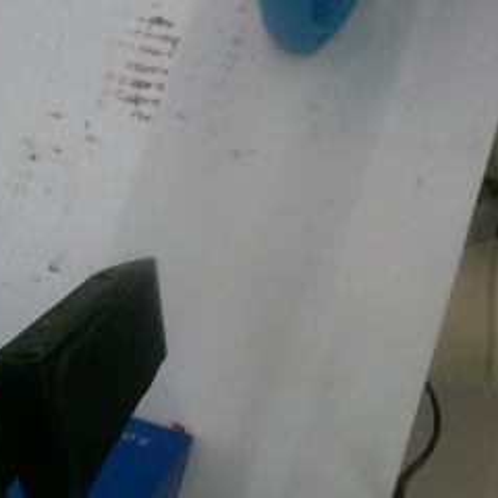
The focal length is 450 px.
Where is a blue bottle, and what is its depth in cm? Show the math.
Position in the image: (308, 34)
Edge pixels: (266, 26), (341, 26)
Apparent size = 341 - 266 = 75 px
Real size: about 4.8 cm
Depth = focal length * real size / apparent size = 450 * 4.8 / 75 = 28.8 cm
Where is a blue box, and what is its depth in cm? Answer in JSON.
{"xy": [142, 472], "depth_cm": 24.7}
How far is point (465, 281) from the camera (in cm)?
44.2
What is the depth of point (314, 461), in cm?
30.1
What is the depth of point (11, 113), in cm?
31.2
